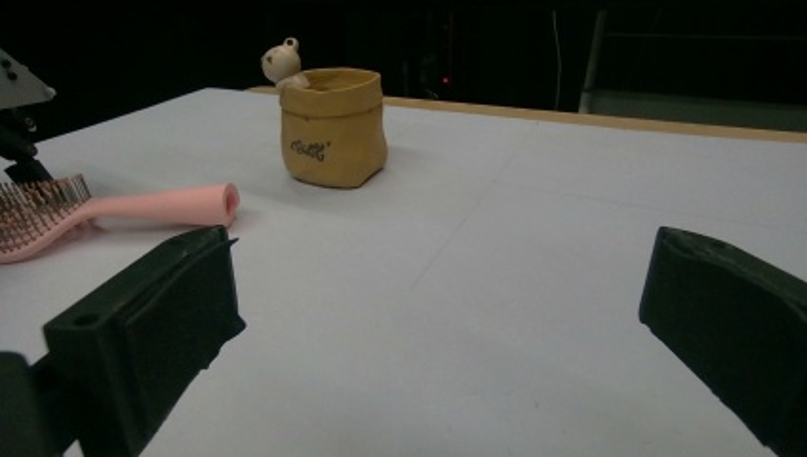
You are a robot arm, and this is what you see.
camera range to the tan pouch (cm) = 29
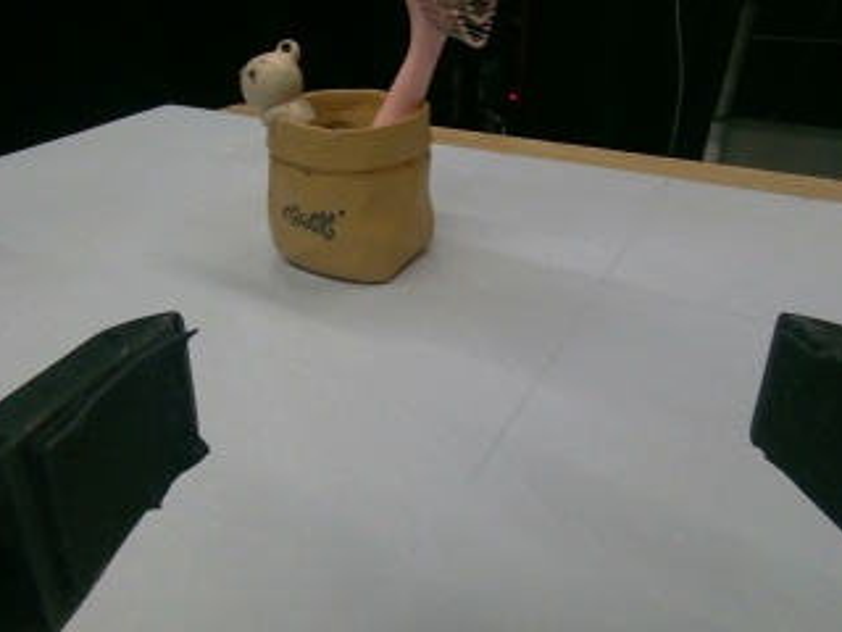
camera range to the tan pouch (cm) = 26
